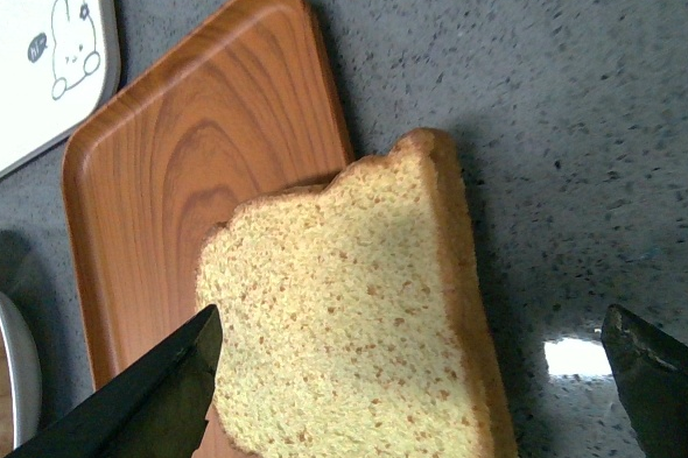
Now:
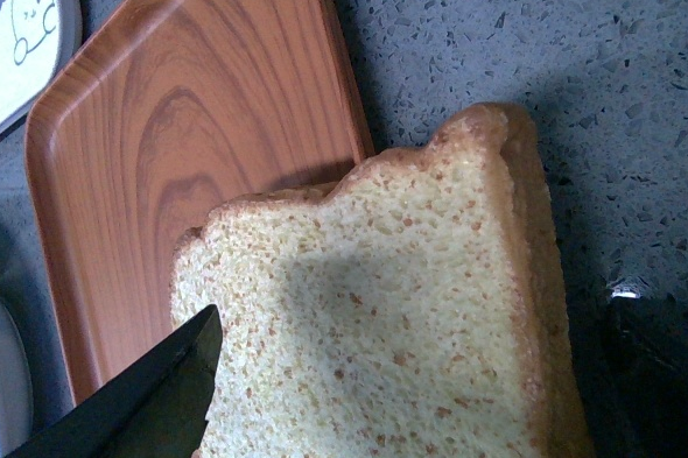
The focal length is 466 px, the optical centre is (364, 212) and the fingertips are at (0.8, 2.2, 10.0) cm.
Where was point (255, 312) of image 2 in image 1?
[269, 277]
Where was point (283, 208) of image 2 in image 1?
[294, 199]
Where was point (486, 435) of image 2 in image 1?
[424, 330]
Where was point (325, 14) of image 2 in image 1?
[323, 69]
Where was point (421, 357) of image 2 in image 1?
[385, 286]
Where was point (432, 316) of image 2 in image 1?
[391, 258]
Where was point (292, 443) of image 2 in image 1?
[294, 370]
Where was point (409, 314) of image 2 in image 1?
[377, 259]
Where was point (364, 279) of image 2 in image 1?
[348, 240]
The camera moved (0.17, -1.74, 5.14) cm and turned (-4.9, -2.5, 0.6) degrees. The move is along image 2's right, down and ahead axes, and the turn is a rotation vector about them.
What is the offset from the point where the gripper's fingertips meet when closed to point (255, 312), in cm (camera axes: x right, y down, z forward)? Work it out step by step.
Same point in image 1: (269, 277)
Lens distortion: small
Corrected for the turn = (269, 277) rotated by (4.9, 2.5, -0.6) degrees = (291, 237)
Disparity in y = 237 - 312 = -75 px
Pixels from centre = 237 - 212 = 25 px
Depth = (focal length · move down - pixels from centre · move ahead) / disparity = (466 · (-1.74) - 25 · 5.14) / (-75) = (-810.84 - 128.5) / (-75) = -939.34 / (-75) = 12.5 cm
Right of the camera = (x - centre x) · depth / focal length = (255 - 364) · 12.5 / 466 = -2.9 cm
Down from the camera = (y - centre y) · depth / focal length = (312 - 212) · 12.5 / 466 = 2.7 cm
Offset = (right, down, depth) - fingertips = (-2.9, 2.7, 12.5) - (0.8, 2.2, 10.0) = (-3.7, 0.5, 2.5) cm
Between the fingers? no
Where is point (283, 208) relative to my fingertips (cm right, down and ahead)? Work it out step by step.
Same point in image 1: (294, 199)
Lens distortion: small
Corrected for the turn = (294, 199) rotated by (4.9, 2.5, -0.6) degrees = (314, 160)
Disparity in y = 160 - 208 = -48 px
Pixels from centre = 160 - 212 = -52 px
Depth = (focal length · move down - pixels from centre · move ahead) / disparity = (466 · (-1.74) - (-52) · 5.14) / (-48) = (-810.84 - (-267.28)) / (-48) = -543.56 / (-48) = 11.3 cm
Right of the camera = (x - centre x) · depth / focal length = (283 - 364) · 11.3 / 466 = -2.0 cm
Down from the camera = (y - centre y) · depth / focal length = (208 - 212) · 11.3 / 466 = -0.1 cm
Offset = (right, down, depth) - fingertips = (-2.0, -0.1, 11.3) - (0.8, 2.2, 10.0) = (-2.8, -2.3, 1.3) cm
Between the fingers? no
